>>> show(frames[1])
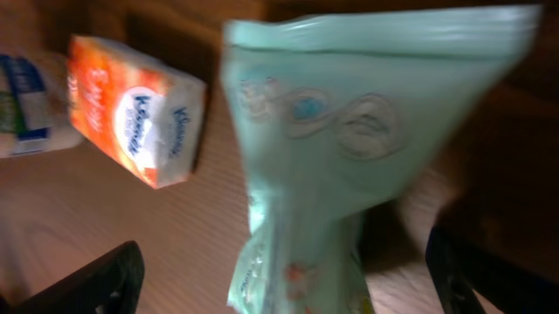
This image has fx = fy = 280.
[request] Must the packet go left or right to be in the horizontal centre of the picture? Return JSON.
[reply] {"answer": "right"}
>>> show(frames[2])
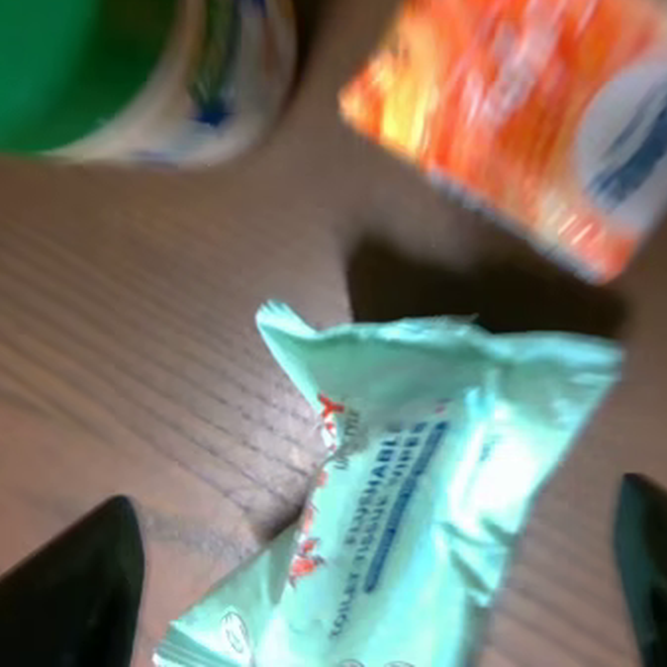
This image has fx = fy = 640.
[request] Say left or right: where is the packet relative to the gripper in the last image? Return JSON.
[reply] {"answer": "right"}
